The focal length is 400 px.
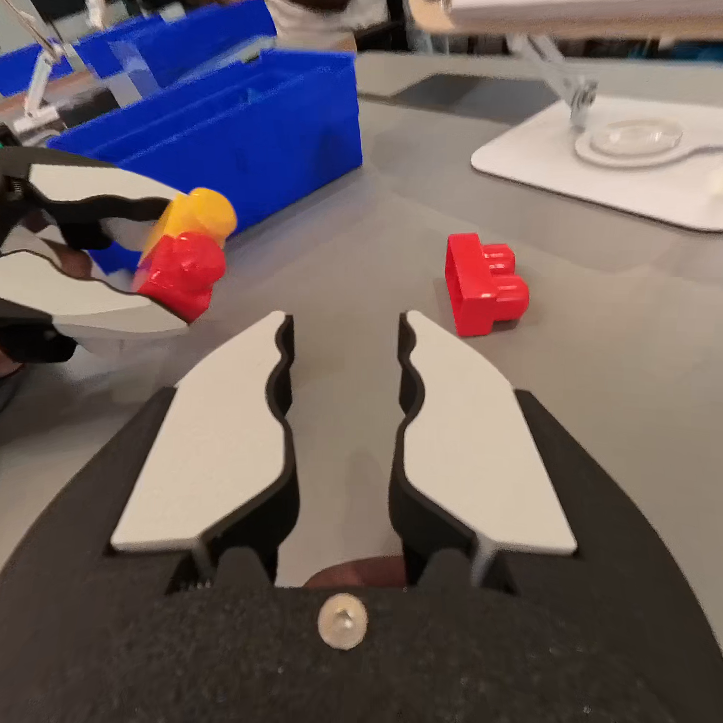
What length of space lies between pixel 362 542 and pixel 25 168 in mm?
255

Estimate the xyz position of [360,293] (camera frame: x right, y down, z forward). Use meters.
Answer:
(-0.001, -0.051, 0.292)

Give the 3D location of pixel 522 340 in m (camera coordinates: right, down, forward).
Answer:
(0.093, -0.013, 0.234)

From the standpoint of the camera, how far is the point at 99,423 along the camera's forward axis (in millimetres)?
265

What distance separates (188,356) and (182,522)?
0.246 m

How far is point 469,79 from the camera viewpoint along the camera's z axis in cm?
53.6

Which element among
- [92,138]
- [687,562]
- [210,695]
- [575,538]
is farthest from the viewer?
[92,138]

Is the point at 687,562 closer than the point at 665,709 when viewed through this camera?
No

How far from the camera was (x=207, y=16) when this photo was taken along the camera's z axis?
0.731 metres

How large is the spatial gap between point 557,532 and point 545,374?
0.543 ft

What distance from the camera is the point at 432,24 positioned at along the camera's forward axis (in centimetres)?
30.3

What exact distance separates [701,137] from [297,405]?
368 mm

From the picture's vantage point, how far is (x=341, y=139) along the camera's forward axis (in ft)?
1.303

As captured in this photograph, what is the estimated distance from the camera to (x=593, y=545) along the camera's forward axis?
0.064 m

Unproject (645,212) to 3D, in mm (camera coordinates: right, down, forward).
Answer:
(194, -103, 276)

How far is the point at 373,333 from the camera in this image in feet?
0.865

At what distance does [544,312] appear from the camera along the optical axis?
24.4 centimetres

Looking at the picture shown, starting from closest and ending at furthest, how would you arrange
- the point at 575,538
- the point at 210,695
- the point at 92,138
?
the point at 210,695 → the point at 575,538 → the point at 92,138

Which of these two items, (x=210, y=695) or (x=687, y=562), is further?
(x=687, y=562)

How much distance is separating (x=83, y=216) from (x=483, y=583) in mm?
251

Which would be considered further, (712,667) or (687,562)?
(687,562)

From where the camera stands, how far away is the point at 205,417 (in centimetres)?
8.4

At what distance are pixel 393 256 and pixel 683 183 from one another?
0.211 meters
